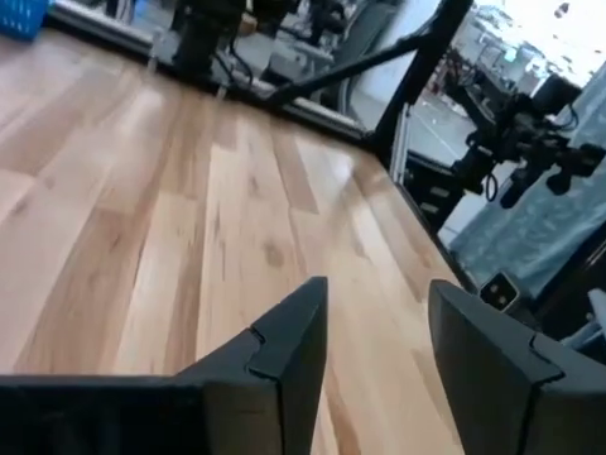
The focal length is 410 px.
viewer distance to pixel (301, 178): 22.0 inches
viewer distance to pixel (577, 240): 81.0 inches
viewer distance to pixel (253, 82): 28.7 inches
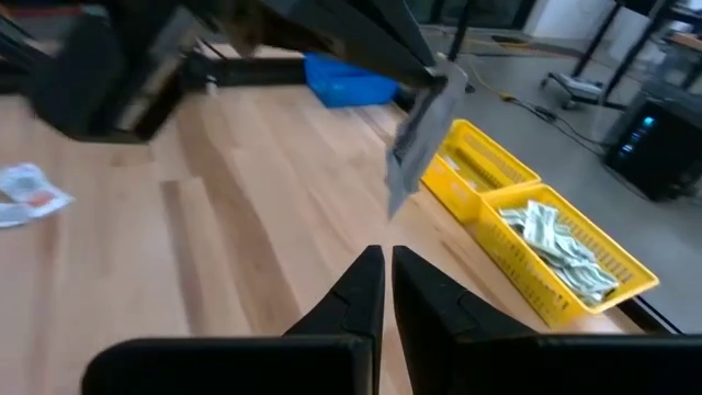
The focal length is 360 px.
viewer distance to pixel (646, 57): 120.7 inches
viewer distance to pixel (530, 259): 13.6 inches
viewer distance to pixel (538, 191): 17.0 inches
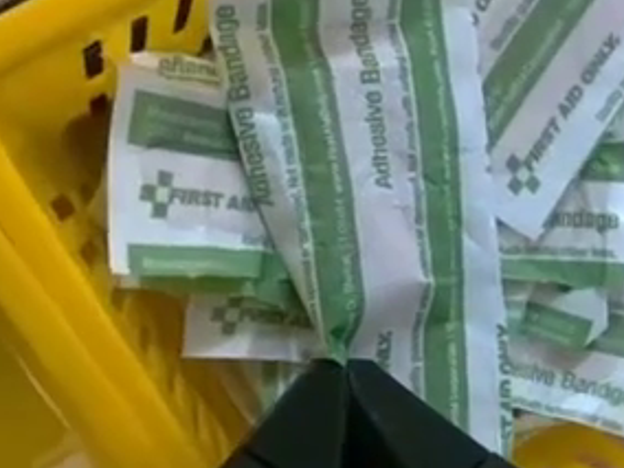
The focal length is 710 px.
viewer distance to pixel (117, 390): 3.5 inches
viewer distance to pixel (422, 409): 3.4 inches
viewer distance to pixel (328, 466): 2.8 inches
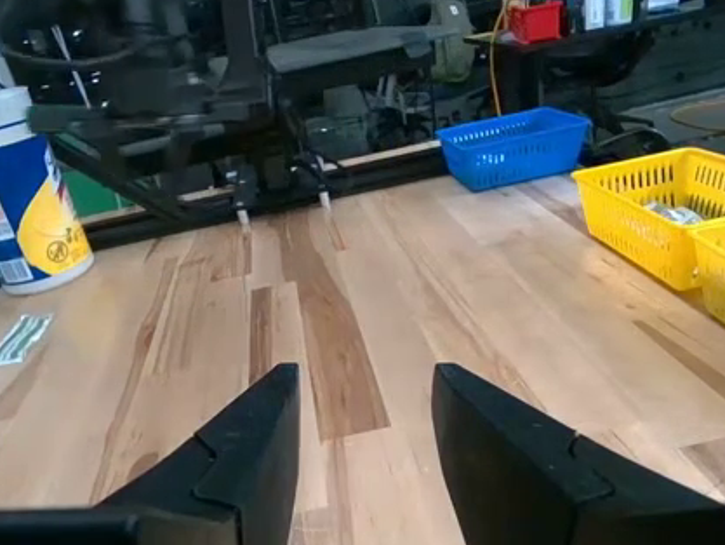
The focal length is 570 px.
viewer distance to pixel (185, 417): 14.7 inches
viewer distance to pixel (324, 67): 42.6 inches
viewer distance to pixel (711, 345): 14.2 inches
